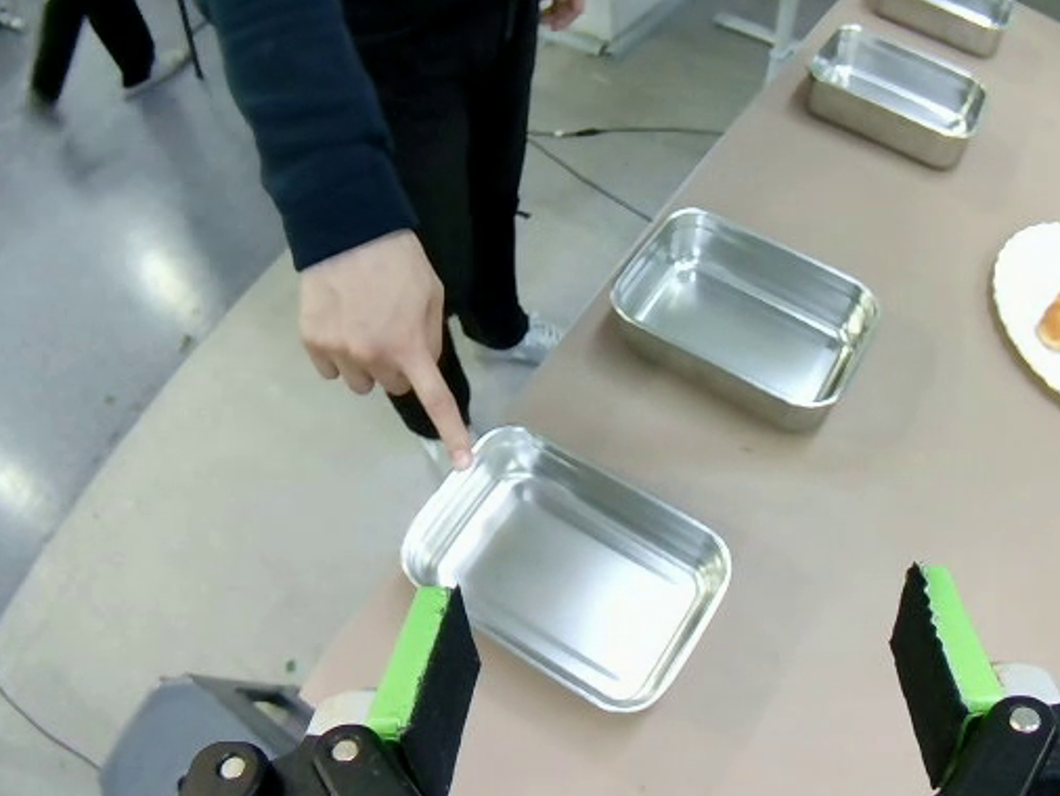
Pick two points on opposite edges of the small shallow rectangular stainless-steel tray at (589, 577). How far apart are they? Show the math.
Physical size ≈ 13.1 cm
Opposite edges: (514, 650), (616, 479)
Apparent size = √((616 - 514)² + (650 - 479)²) = 199 px
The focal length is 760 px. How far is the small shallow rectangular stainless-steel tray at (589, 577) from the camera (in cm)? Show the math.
Depth = focal length × physical size / apparent size = 760 × 13.1 / 199 = 50.0 cm
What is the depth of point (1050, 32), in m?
0.888
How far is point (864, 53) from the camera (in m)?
0.769
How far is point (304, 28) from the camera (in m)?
0.408
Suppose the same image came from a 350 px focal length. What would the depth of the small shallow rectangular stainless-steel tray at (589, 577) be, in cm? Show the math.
Depth = focal length × physical size / apparent size = 350 × 13.1 / 199 = 23.0 cm
